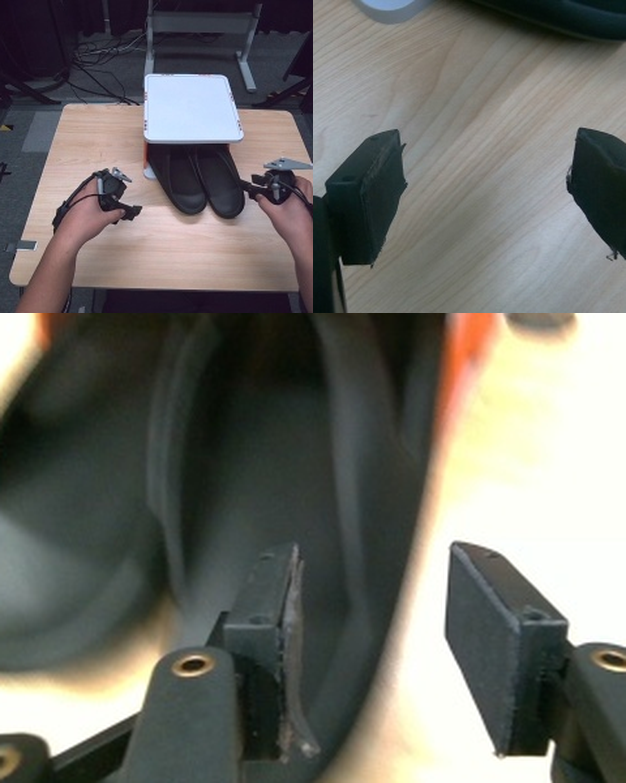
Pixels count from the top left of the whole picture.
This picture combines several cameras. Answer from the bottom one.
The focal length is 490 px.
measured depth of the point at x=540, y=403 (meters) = 0.28
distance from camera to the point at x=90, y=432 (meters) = 0.24
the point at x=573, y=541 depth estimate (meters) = 0.23
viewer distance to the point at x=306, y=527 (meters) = 0.19
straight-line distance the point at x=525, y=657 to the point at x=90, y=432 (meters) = 0.23
